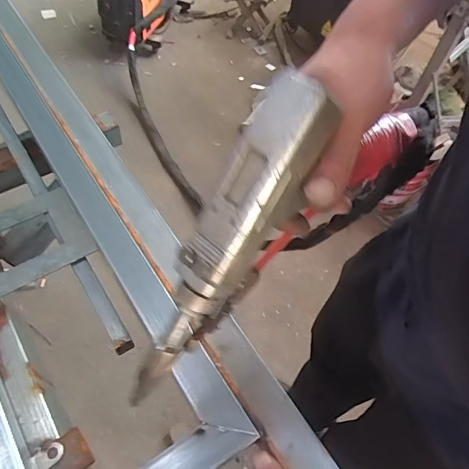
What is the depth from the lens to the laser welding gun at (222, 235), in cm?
25.2
